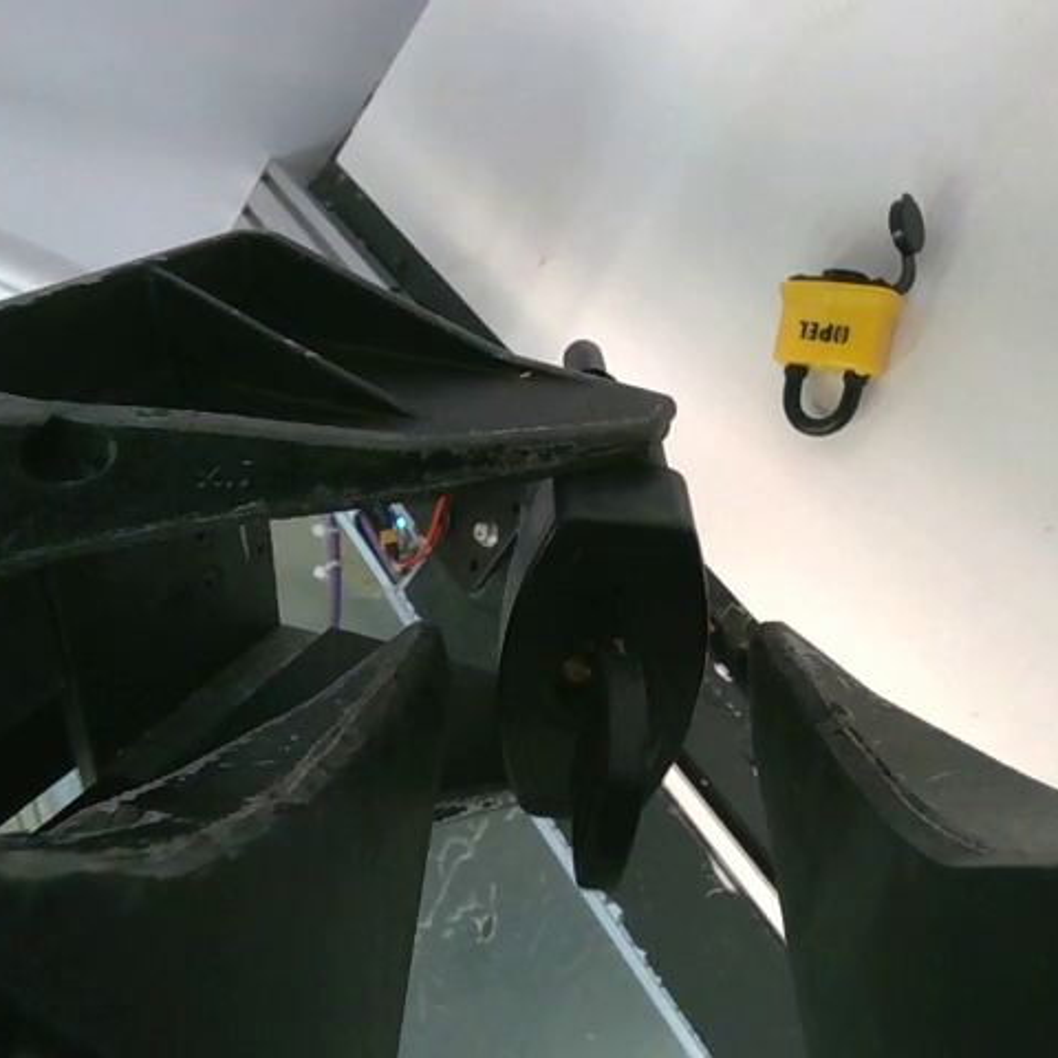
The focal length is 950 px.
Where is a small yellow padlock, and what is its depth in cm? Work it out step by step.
Position in the image: (840, 318)
Edge pixels: (780, 289), (896, 326)
Size in the image = sqrt((896 - 780)^2 + (326 - 289)^2) = 122 px
True size: about 4.9 cm
Distance = focal length * true size / size in the image = 950 * 4.9 / 122 = 38.2 cm
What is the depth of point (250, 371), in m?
0.138
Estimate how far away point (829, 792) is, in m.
0.093
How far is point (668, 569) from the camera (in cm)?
12.6
